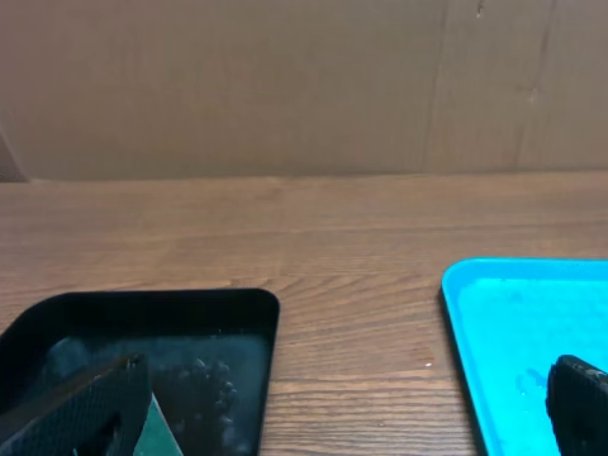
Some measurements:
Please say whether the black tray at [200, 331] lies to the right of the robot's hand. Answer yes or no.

no

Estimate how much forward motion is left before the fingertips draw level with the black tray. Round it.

19 cm

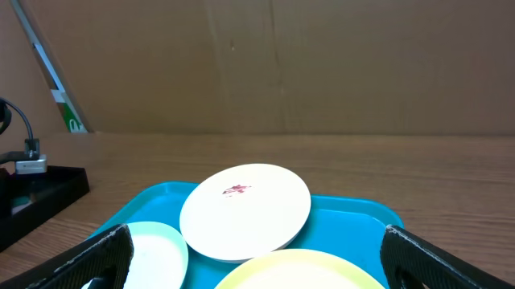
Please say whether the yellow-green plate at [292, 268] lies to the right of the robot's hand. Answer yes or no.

yes

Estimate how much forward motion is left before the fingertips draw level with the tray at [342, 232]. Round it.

19 cm

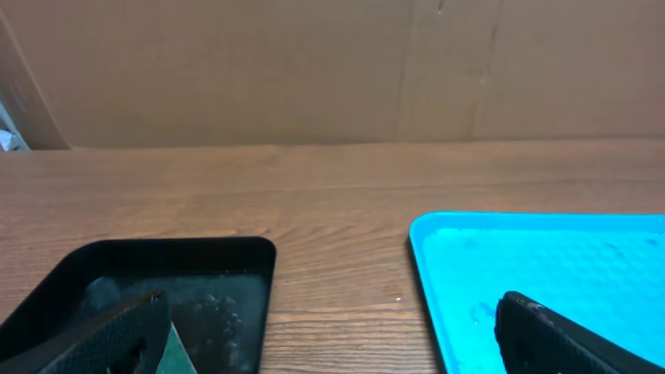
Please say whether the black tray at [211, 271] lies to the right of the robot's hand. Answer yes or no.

no

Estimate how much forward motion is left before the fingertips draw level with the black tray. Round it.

19 cm

